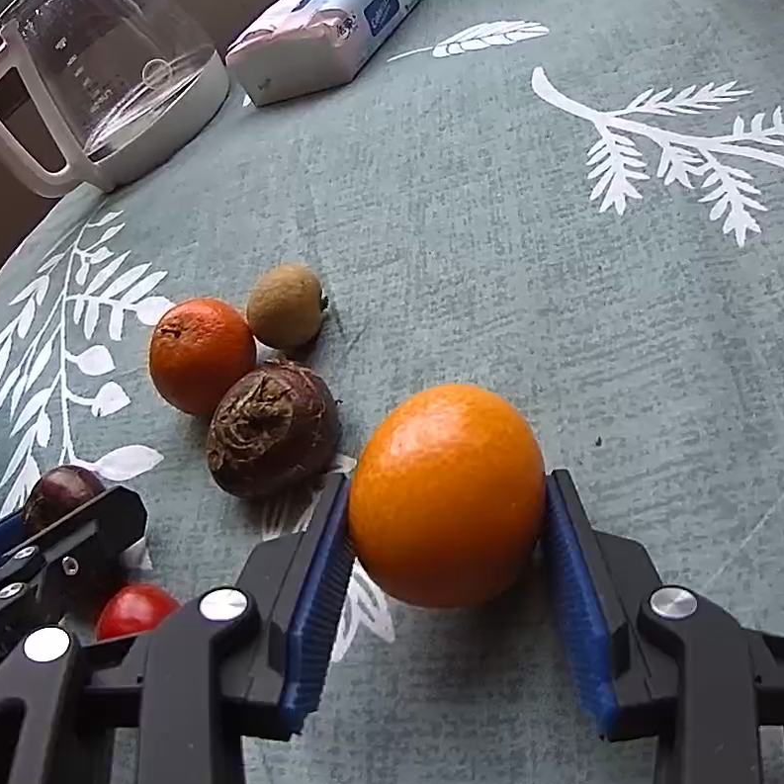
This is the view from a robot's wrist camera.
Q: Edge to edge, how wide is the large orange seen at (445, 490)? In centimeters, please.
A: 3.6
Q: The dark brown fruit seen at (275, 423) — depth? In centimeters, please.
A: 15.7
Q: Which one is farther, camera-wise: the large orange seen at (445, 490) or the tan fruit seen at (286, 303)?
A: tan fruit
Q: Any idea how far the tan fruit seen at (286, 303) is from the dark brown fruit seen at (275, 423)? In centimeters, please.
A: 5.0
